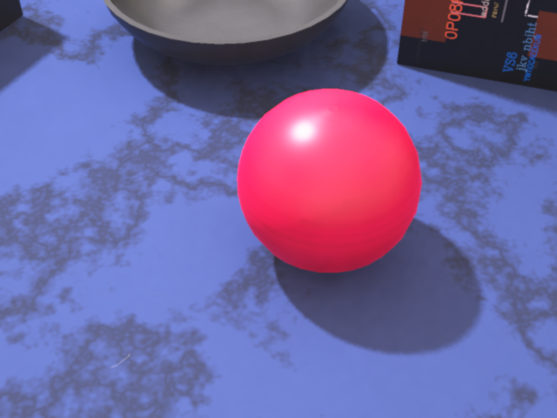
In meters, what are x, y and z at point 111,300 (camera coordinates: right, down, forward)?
(-0.062, 0.034, 0.297)

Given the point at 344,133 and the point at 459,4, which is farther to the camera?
the point at 459,4

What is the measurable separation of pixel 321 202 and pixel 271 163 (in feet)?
0.073

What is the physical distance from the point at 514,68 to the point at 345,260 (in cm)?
16.4

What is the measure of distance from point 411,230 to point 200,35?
0.163m

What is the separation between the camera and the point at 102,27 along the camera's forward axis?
42.6cm

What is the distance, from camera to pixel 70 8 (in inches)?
17.29

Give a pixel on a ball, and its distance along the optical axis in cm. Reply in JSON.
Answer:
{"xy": [329, 180], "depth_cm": 26.1}

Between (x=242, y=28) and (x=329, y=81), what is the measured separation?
0.060 metres

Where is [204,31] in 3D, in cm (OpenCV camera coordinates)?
(-3.8, -9.1, 41.6)

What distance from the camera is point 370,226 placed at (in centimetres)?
26.7

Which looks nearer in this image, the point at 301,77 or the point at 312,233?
the point at 312,233

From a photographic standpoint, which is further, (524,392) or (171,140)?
(171,140)

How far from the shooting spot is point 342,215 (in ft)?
0.862

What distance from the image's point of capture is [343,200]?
0.857ft

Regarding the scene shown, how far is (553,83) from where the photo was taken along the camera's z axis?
15.09 inches

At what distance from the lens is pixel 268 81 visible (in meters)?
0.392

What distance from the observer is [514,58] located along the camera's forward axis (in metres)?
0.380
